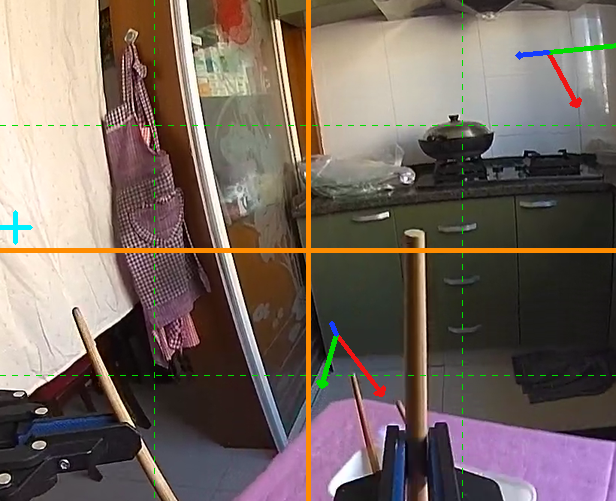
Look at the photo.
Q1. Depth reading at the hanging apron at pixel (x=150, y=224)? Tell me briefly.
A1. Looks like 4.5 feet.

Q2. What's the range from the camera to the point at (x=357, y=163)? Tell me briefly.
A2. 6.3 feet, roughly.

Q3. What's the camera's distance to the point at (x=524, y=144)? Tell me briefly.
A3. Roughly 6.7 feet.

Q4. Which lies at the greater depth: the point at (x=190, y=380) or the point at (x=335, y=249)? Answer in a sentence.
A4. I think the point at (x=190, y=380).

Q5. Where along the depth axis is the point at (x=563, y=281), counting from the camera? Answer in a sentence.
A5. It's about 5.5 feet away.

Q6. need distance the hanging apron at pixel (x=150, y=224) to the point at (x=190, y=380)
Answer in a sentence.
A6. They're about 4.1 feet apart.

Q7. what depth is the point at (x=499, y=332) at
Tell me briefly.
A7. Around 6.0 feet.

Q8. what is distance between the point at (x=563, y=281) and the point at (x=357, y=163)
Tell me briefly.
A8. 3.2 feet

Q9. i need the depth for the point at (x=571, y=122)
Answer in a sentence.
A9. The point at (x=571, y=122) sits about 6.4 feet away.

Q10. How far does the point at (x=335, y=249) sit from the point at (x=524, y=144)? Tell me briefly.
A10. Somewhere around 3.5 feet.

